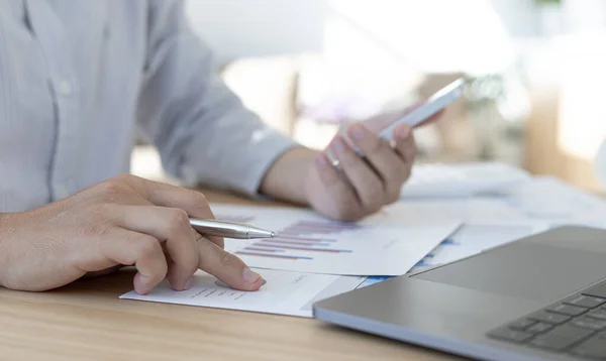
I'd like to know which is nearer the camera: the silver pen or the paper document at pixel [331, 243].
the silver pen
